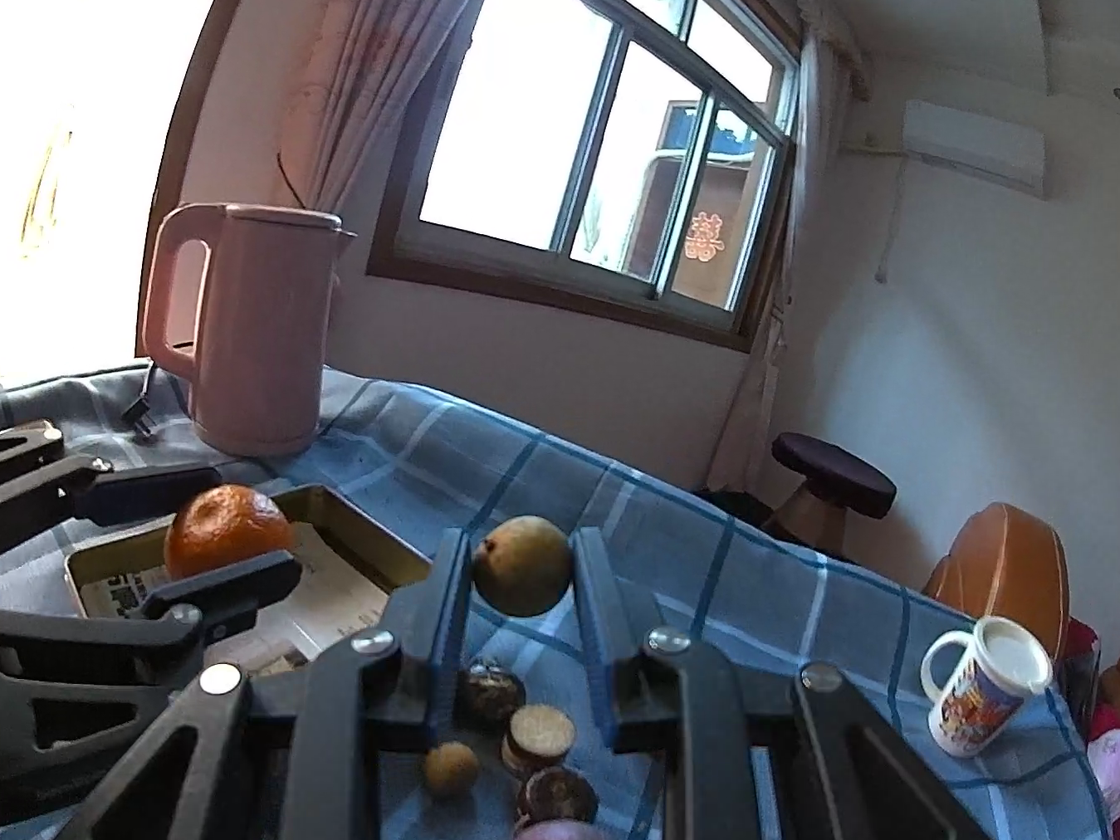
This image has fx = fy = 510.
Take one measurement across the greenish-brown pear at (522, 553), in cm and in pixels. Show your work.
Physical size ~ 2.5 cm
Endpoints: (522, 515), (522, 617)
Apparent size = 617 - 515 = 102 px
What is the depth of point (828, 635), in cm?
35.1
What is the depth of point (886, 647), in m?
0.331
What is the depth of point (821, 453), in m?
1.889
